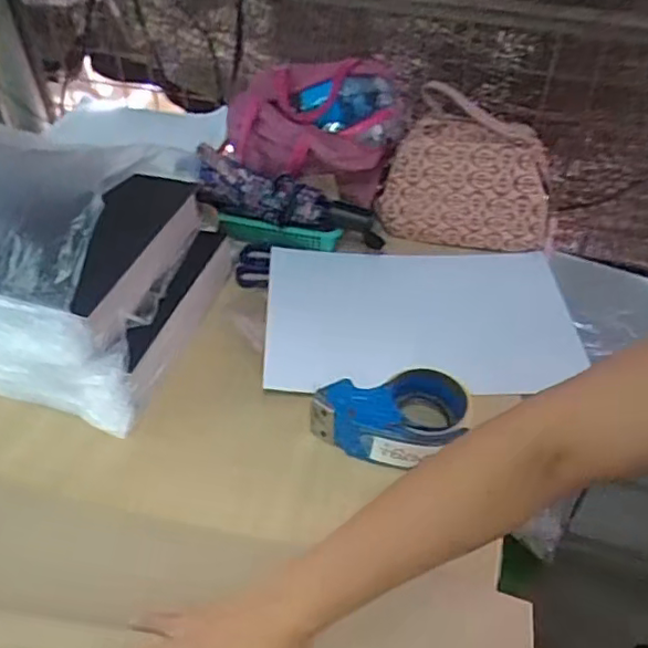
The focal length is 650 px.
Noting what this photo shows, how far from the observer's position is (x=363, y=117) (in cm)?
96.6

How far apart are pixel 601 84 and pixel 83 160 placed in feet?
2.424

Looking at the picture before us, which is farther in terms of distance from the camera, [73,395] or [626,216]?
[626,216]

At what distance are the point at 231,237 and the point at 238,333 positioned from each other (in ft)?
0.592

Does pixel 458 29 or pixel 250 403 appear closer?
pixel 250 403

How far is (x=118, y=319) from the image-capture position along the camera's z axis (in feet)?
2.376

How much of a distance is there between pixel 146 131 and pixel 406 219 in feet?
1.630

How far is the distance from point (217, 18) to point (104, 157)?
1.167ft

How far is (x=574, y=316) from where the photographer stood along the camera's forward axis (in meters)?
0.954

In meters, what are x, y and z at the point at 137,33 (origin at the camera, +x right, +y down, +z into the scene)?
(-0.306, -0.476, 1.059)

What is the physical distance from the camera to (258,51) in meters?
1.028

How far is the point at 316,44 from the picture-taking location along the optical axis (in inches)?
38.86

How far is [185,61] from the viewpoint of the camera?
1.077 metres

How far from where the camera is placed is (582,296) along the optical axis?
38.02 inches

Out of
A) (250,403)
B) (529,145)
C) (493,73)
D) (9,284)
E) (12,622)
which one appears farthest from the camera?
(493,73)

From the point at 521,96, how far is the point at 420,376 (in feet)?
1.888

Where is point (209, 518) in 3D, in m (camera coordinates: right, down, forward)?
(-0.110, 0.187, 0.624)

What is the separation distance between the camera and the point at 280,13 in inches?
37.62

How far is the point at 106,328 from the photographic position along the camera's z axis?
72.2 cm

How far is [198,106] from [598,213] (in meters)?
0.709

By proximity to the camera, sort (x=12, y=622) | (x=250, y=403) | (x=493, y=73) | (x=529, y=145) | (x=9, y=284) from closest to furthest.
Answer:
(x=12, y=622)
(x=9, y=284)
(x=250, y=403)
(x=529, y=145)
(x=493, y=73)

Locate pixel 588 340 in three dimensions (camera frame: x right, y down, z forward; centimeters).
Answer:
(39.2, 2.4, 95.5)

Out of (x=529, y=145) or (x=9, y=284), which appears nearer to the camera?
(x=9, y=284)
